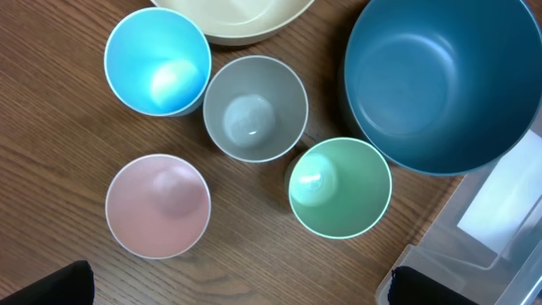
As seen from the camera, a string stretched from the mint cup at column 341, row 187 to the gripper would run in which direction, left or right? left
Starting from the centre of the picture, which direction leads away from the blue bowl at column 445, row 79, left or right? left
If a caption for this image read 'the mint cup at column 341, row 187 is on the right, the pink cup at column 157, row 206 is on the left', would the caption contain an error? no
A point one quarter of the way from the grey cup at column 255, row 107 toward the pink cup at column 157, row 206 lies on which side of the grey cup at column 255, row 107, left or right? left
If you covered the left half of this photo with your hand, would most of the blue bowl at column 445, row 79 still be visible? yes
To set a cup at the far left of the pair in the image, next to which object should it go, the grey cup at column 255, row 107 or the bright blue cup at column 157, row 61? the bright blue cup
